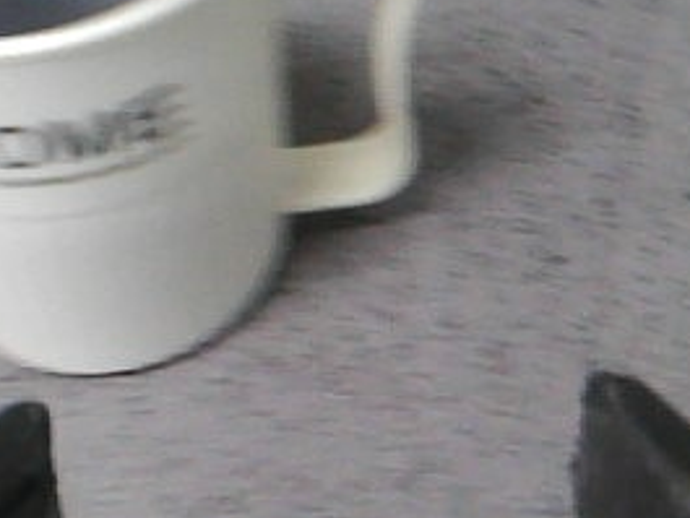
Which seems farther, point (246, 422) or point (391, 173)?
point (391, 173)

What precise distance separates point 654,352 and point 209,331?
92mm

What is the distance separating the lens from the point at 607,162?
301 mm

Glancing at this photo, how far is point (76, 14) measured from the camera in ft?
0.906

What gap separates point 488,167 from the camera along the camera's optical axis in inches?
11.88

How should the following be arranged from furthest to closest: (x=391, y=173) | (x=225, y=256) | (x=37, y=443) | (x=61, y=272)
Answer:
1. (x=391, y=173)
2. (x=225, y=256)
3. (x=61, y=272)
4. (x=37, y=443)

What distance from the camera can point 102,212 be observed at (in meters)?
0.227

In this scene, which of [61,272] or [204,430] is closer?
[61,272]

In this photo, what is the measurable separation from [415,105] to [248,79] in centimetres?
9.2

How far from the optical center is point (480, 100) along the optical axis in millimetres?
316

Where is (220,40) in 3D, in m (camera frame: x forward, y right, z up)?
(0.214, -0.021, 0.037)

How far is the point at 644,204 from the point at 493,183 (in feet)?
0.112

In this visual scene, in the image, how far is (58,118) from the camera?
0.676 feet

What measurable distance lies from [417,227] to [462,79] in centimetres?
5.0

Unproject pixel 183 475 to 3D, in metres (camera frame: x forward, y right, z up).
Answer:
(0.255, -0.032, -0.042)

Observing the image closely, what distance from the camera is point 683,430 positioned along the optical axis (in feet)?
0.340

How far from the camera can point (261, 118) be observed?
24.3 centimetres

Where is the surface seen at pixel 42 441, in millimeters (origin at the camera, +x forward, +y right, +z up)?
(105, -24, -15)

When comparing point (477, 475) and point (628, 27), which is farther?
point (628, 27)

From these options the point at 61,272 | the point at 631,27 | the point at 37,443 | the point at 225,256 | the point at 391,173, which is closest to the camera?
the point at 37,443

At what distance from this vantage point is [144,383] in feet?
0.880

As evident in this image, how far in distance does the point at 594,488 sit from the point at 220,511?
149mm

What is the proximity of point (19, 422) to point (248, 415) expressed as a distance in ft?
0.512
